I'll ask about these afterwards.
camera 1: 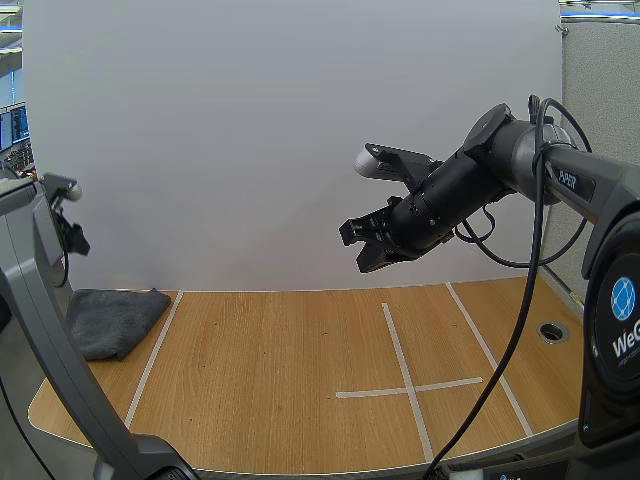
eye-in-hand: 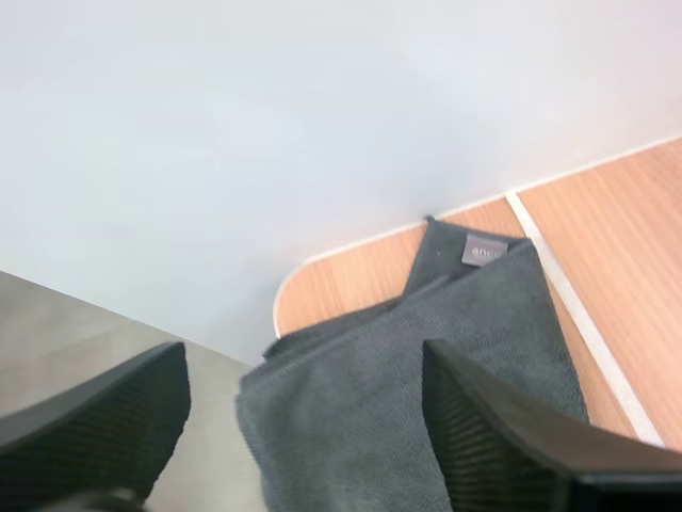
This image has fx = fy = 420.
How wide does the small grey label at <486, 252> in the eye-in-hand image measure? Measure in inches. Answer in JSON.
{"answer_in": 1.2}
